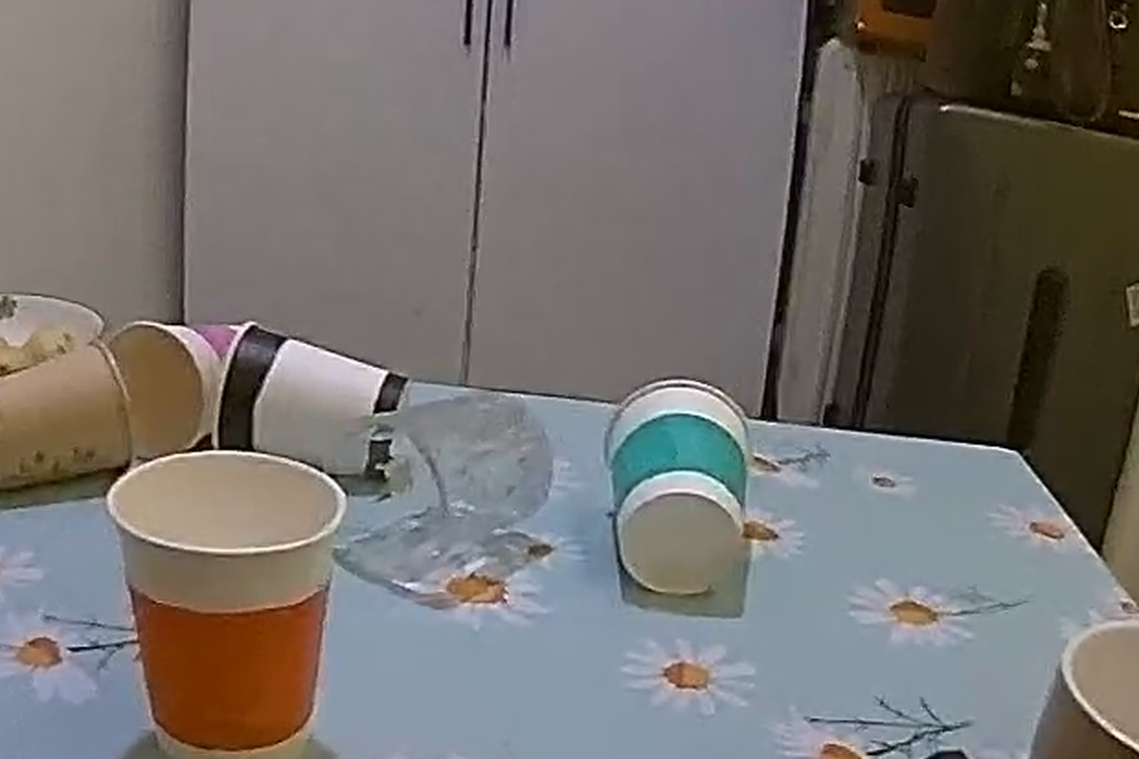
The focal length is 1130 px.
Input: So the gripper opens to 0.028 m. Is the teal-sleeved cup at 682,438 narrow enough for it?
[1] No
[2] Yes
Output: [1] No
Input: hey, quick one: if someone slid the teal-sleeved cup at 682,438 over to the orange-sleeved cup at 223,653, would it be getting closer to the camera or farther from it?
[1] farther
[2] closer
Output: [2] closer
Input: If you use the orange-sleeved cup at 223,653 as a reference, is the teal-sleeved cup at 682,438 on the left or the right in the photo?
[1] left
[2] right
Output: [2] right
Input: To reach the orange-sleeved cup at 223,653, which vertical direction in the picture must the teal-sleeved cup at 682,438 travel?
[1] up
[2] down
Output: [2] down
